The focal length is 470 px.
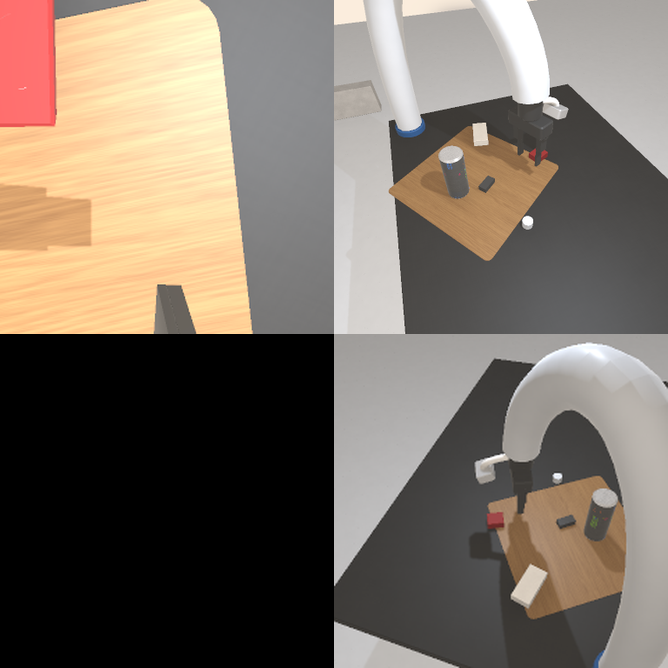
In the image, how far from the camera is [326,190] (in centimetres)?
17.4

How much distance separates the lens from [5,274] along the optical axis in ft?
0.524

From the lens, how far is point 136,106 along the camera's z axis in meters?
0.151

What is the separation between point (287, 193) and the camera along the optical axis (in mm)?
171

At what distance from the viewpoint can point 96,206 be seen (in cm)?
15.8

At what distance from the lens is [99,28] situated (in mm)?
141

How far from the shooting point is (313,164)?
170 mm

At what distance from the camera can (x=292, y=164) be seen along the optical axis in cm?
16.8
